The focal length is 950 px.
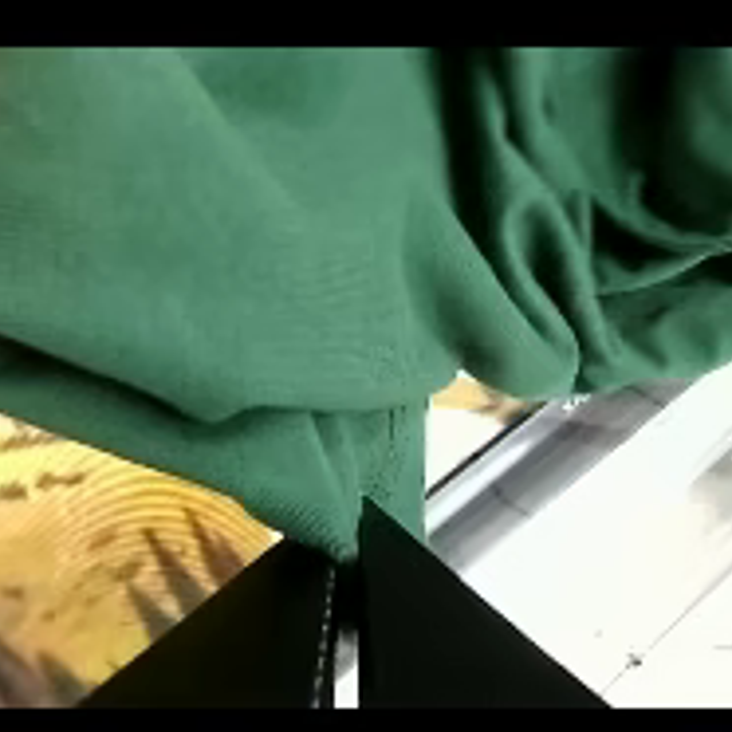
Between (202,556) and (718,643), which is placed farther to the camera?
(718,643)

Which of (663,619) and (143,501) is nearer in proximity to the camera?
(143,501)

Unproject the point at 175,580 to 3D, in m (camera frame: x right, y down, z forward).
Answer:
(-0.056, 0.063, 0.272)

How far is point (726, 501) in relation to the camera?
0.399m

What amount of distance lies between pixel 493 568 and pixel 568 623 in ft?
0.180

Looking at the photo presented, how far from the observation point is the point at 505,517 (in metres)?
0.335

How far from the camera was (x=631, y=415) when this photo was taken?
35.1cm

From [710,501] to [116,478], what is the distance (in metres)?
0.253

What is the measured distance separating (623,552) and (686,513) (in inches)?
1.41

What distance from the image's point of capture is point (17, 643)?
0.252 m

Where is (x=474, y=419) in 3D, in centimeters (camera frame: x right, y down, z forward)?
(3.7, 1.8, 32.3)

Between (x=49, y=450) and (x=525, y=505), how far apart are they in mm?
172

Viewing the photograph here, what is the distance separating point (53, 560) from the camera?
0.817 ft

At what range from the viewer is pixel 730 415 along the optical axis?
378 millimetres

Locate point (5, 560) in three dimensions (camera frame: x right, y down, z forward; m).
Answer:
(-0.093, 0.051, 0.242)

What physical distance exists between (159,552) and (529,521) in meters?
0.136

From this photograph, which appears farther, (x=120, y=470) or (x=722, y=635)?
(x=722, y=635)

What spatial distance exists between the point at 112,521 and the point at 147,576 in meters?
0.022

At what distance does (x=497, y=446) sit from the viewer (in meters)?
0.333

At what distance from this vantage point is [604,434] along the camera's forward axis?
1.146ft

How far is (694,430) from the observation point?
369mm
